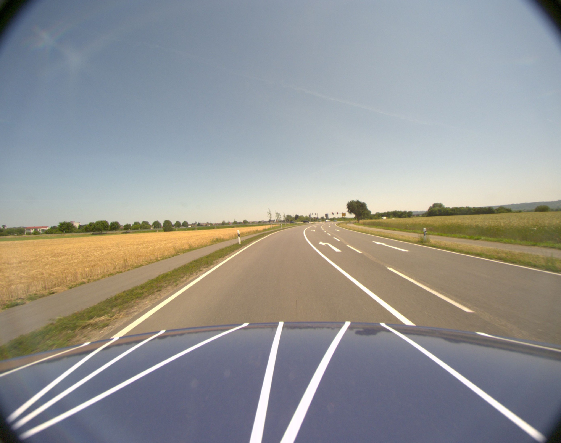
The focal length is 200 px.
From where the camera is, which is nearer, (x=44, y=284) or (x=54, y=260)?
(x=44, y=284)

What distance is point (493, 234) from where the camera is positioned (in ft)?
48.4

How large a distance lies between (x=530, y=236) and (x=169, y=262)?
78.3 ft

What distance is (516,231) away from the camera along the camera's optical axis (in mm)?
13289

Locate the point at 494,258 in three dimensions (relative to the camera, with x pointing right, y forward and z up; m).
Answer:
(8.35, 7.73, -1.36)

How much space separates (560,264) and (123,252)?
25313 millimetres

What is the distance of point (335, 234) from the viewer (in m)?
23.3

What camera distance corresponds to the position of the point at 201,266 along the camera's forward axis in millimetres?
7758

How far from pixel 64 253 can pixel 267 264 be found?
22.2 metres

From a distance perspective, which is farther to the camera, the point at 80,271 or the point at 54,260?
the point at 54,260

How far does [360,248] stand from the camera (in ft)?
37.4

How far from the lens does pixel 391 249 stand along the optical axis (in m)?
10.8

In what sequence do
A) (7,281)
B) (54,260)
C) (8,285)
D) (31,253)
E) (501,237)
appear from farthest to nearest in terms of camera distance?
(31,253)
(501,237)
(54,260)
(7,281)
(8,285)

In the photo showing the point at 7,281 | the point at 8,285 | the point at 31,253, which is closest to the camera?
the point at 8,285

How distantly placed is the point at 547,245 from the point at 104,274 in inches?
952

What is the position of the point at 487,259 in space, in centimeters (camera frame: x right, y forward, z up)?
(817, 783, -141)

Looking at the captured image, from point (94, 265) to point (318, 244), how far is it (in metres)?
13.6

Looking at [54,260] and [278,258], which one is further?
[54,260]

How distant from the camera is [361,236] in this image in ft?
62.8

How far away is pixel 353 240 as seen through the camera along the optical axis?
53.5 ft

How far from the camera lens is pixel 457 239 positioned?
15.7 m

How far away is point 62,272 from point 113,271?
7.87 ft

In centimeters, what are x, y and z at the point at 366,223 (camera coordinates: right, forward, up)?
(2315, 5371, 18)
